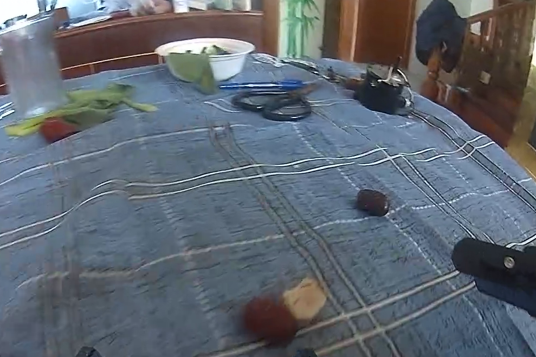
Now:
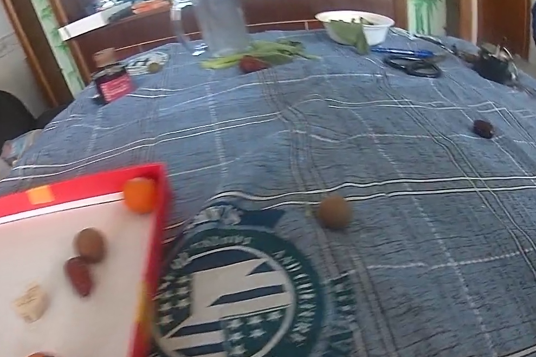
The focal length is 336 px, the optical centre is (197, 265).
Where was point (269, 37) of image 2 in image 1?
[100, 80]
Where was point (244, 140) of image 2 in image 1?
[1, 278]
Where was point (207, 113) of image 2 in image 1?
out of view
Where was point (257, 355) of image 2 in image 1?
out of view
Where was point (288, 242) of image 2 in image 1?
out of view
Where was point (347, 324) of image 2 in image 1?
out of view
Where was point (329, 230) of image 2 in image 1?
out of view
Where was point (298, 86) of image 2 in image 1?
[98, 163]
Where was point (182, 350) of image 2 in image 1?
out of view
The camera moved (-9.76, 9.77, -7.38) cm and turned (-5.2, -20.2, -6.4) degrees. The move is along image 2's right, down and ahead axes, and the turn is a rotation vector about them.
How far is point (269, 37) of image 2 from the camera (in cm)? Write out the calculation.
Match in image 1: (100, 80)
Lens distortion: too large to triangulate
Depth by eye ≈ 54.3 cm
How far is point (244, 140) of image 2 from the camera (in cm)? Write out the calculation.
Match in image 1: (1, 278)
Lens distortion: too large to triangulate
Depth by eye ≈ 29.9 cm
